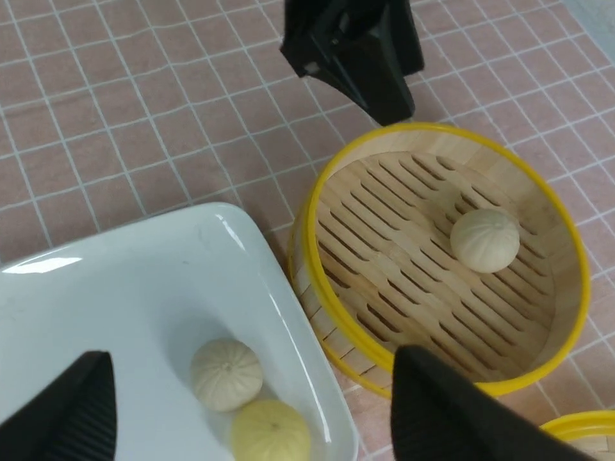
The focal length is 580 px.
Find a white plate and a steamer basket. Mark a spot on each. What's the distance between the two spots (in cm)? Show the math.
White plate: pixel (95, 301), depth ≈ 45.0 cm
Steamer basket: pixel (318, 281), depth ≈ 41.8 cm
Gap in the image plane ≈ 16.9 cm
Depth gap = 45.0 - 41.8 = 3.2 cm
Total distance = sqrt(gap in the image plane^2 + depth gap^2) = sqrt(16.9^2 + 3.2^2) = 17.2 cm
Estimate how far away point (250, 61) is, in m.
0.582
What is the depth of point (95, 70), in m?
0.552
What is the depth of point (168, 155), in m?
0.521
